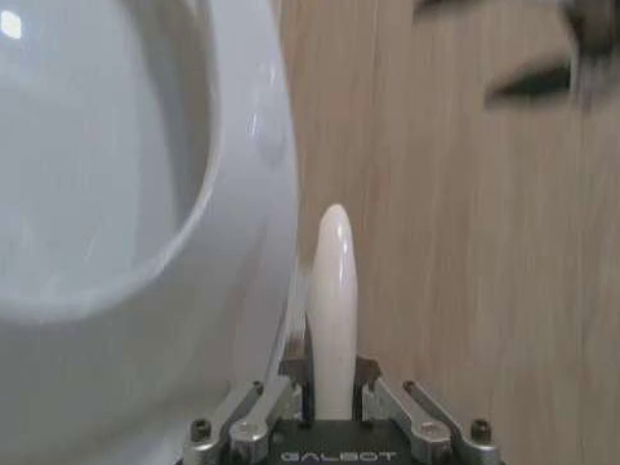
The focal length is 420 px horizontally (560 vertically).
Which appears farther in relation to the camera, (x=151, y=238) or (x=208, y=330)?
(x=151, y=238)

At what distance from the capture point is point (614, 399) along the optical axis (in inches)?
17.43

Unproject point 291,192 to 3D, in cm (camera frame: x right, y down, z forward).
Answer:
(-1.5, -2.5, 35.4)

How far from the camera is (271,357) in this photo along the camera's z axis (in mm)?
354

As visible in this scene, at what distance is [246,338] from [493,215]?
376 millimetres

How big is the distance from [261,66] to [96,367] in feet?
0.697

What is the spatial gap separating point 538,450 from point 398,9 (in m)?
0.543

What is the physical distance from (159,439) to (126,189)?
0.154m

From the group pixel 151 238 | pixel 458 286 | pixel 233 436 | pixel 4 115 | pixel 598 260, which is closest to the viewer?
pixel 233 436

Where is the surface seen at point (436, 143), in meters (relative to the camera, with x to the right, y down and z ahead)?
(0.188, -0.099, 0.627)

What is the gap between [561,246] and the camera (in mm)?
500

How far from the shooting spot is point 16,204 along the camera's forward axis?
291mm

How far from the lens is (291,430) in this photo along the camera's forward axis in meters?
0.132

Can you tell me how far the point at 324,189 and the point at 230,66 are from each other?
1.427 feet

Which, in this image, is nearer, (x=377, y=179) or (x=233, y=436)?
(x=233, y=436)

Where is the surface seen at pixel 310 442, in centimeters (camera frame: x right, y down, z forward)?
(0.0, 4.7, 12.4)

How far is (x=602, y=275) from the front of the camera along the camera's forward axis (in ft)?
1.539

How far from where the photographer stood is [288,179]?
351 mm

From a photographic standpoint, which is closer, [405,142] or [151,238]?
[151,238]

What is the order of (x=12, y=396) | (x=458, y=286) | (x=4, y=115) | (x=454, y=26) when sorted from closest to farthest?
(x=12, y=396)
(x=4, y=115)
(x=458, y=286)
(x=454, y=26)

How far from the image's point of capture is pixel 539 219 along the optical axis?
520mm

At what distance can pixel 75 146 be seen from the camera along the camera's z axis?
0.326m

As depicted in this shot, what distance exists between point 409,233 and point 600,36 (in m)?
0.390
